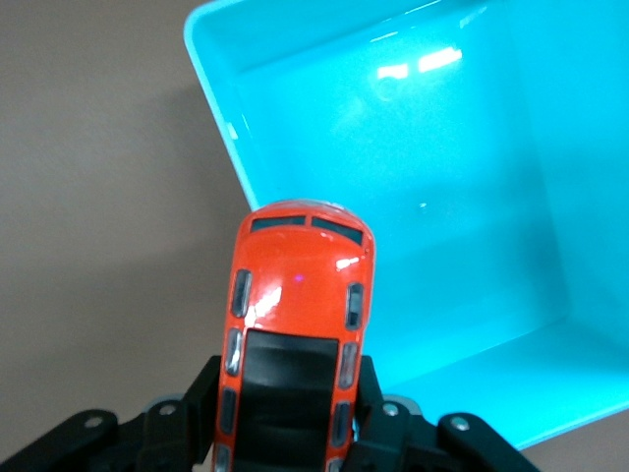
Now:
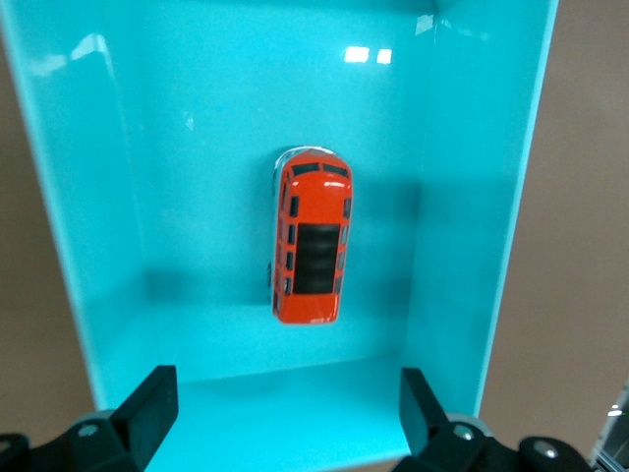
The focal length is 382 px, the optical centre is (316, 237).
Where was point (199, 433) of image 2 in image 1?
hidden
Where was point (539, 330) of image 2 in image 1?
out of view
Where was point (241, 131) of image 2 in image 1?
[357, 165]
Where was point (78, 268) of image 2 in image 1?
hidden
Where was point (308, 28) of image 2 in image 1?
[382, 61]
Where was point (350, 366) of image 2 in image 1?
[524, 342]
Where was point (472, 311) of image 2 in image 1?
out of view
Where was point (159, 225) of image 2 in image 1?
hidden
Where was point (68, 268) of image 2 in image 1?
hidden
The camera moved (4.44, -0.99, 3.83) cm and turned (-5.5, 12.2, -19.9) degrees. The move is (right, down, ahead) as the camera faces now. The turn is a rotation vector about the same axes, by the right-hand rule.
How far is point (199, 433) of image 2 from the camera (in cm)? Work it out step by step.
Same point in image 1: hidden, so can't triangulate
Depth by eye: about 28.0 cm
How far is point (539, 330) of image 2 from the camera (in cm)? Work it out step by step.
Same point in image 1: out of view, so can't triangulate
Depth by eye: about 40.2 cm
